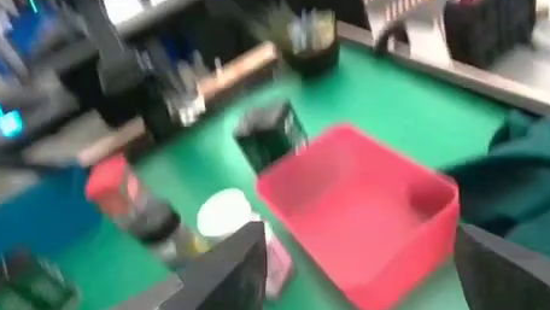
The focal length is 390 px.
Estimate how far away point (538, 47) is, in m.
2.058
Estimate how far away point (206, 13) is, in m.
1.066
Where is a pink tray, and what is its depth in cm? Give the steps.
Position in the image: (367, 208)
Opposite edges: (310, 255), (414, 163)
Size in pixels = sqrt((414 - 310)^2 + (255 - 163)^2) = 139 px
Physical size: about 14.3 cm
Distance = focal length * physical size / size in pixels = 390 * 14.3 / 139 = 40.1 cm
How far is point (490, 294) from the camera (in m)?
0.087
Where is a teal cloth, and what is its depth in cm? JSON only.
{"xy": [522, 183], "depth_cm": 30.8}
